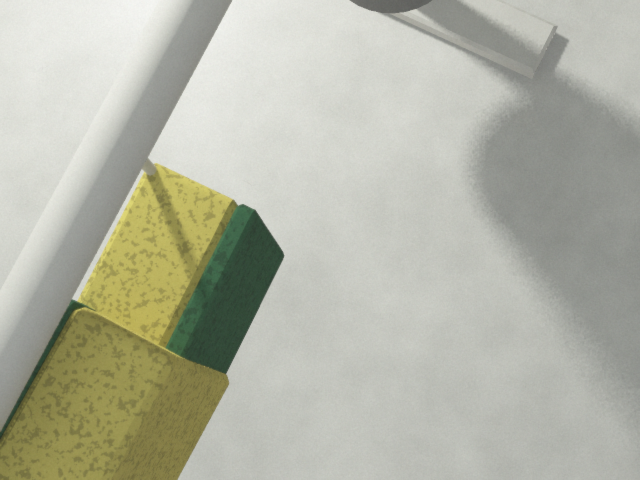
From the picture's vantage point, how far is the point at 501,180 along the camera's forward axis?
1.942ft

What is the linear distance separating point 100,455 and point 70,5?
0.40 metres

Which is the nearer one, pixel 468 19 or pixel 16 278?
pixel 16 278

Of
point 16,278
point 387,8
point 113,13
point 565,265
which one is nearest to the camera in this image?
point 16,278

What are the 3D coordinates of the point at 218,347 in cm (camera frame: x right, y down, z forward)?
(-3.3, 3.4, 35.7)

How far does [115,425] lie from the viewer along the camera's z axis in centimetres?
28.5

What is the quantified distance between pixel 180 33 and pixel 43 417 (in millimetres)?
104

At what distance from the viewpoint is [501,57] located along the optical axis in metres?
0.59

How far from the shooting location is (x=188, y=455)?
1.260ft

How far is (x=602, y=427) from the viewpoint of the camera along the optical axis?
1.862 ft

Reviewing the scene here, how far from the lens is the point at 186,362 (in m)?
0.31

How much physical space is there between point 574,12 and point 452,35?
0.07m

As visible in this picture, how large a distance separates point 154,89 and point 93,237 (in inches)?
1.58

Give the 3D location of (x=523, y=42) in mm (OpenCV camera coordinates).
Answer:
(108, -105, 591)

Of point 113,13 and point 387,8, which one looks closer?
point 387,8

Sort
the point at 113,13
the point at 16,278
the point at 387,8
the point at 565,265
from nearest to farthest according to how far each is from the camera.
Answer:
the point at 16,278 < the point at 387,8 < the point at 565,265 < the point at 113,13

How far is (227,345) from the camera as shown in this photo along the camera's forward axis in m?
0.37

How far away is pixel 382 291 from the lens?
0.59 metres

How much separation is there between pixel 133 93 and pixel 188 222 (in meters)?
0.05

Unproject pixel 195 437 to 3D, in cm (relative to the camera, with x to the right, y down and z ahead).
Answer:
(-4.2, 6.7, 37.9)

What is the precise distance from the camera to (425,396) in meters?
0.58

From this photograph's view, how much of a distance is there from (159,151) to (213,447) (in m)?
0.16
